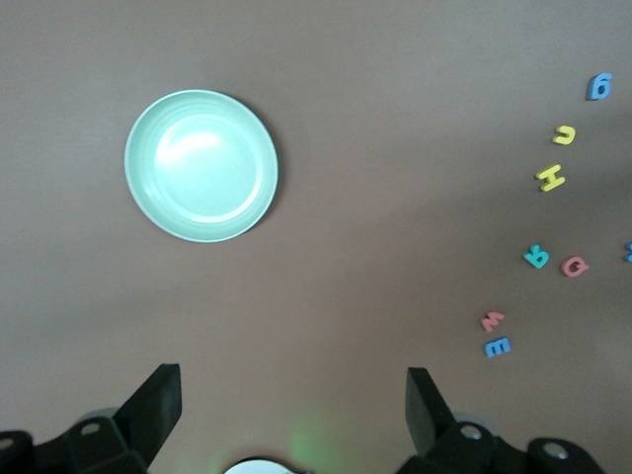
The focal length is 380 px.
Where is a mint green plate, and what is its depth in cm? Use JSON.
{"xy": [200, 155], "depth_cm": 52.0}
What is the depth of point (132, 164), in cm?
50.6
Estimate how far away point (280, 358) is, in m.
0.619
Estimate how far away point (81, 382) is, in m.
0.618
